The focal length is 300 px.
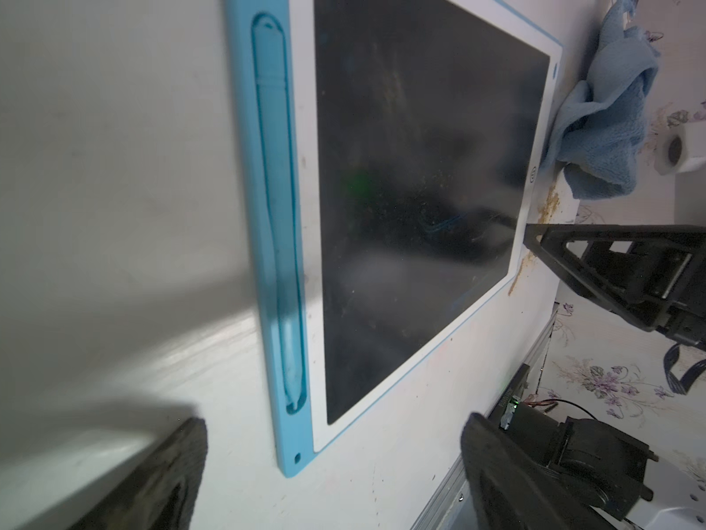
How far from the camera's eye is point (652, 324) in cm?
22.9

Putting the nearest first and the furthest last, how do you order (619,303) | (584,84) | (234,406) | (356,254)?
(234,406), (356,254), (619,303), (584,84)

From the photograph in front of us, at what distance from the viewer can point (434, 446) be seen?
27.9 cm

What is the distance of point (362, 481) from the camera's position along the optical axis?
189mm

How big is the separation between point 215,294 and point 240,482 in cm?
7.6

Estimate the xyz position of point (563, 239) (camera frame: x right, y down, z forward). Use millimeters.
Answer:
(168, -19, 249)

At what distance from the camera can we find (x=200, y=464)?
0.090 m

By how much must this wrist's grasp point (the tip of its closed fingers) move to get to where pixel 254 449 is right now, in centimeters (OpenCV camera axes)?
(-3.3, 1.8, 1.9)

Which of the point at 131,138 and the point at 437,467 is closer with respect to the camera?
the point at 131,138

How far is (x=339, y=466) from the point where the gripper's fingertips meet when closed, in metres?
0.088

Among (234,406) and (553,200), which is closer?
(234,406)

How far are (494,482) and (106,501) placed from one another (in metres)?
0.092

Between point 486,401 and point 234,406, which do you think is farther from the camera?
point 486,401

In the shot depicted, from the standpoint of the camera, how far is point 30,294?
5.7 cm

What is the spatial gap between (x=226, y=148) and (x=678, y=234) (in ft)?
0.953

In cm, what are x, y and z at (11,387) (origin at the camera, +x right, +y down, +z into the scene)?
(-7.2, 2.4, 5.8)

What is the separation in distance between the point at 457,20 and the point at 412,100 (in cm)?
4.6

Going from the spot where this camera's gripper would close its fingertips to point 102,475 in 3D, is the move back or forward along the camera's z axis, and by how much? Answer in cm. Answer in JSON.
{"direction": "back", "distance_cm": 2.0}

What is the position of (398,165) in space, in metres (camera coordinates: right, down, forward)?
(0.020, -0.042, 0.133)

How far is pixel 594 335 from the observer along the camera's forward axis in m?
0.649

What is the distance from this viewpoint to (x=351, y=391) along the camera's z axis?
153mm

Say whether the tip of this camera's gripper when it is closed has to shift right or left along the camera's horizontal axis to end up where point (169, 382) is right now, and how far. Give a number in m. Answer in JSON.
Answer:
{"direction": "left", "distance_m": 0.047}

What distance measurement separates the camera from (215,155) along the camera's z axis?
76 millimetres

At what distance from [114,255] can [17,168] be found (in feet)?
0.071

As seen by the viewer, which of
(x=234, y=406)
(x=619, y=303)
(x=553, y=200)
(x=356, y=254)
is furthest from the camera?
(x=553, y=200)

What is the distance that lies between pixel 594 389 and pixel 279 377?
2.674ft

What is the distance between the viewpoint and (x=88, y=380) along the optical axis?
0.068 m
